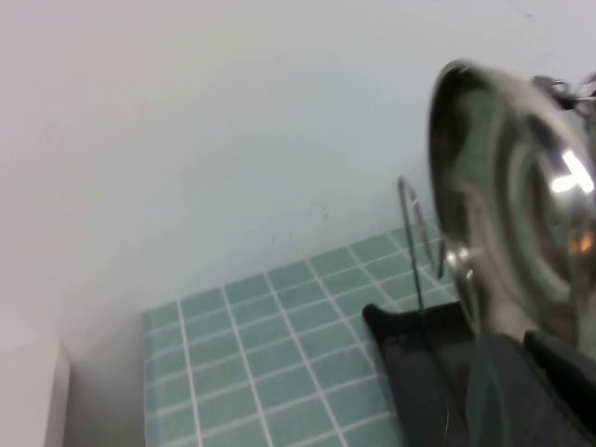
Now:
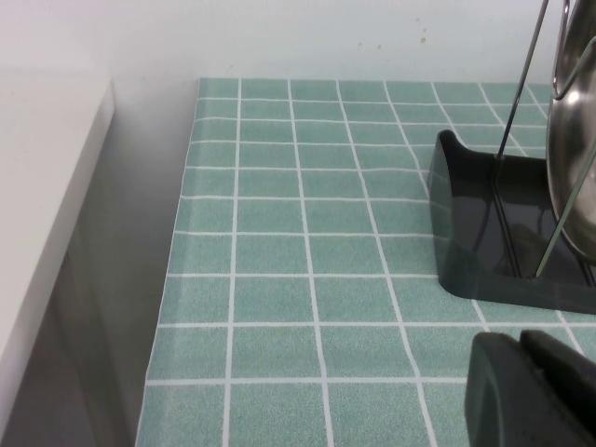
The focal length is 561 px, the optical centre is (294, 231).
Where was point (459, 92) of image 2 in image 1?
[374, 247]
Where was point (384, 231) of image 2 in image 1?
[344, 423]
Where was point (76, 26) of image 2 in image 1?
[16, 309]
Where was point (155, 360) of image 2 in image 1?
out of view
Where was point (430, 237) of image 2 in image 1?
[387, 415]
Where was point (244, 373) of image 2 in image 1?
out of view
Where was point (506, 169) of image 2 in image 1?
[431, 317]
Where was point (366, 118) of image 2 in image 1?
[300, 302]
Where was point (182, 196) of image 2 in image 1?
out of view
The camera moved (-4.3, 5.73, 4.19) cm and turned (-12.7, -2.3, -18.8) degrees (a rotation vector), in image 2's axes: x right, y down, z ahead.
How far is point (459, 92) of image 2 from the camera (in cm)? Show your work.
Same point in image 1: (374, 247)
Lens distortion: small
With the camera's turn undone = (374, 247) rotated by (12.7, 2.3, 18.8) degrees = (409, 153)
Shift in y = 153 - 92 = 61 px
Pixels from centre = 153 - 231 = -78 px
Depth = (focal length * move down - pixels from centre * move ahead) / shift = (561 * 5.73 - (-78) * 4.19) / 61 = (3214.53 - (-326.82)) / 61 = 3541.35 / 61 = 58.1 cm
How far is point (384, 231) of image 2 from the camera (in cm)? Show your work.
Same point in image 1: (344, 423)
Lens distortion: small
With the camera's turn undone = (344, 423) rotated by (12.7, 2.3, 18.8) degrees = (321, 303)
Shift in y = 303 - 231 = 72 px
Pixels from centre = 303 - 231 = 72 px
Depth = (focal length * move down - pixels from centre * move ahead) / shift = (561 * 5.73 - 72 * 4.19) / 72 = (3214.53 - 301.68) / 72 = 2912.85 / 72 = 40.5 cm
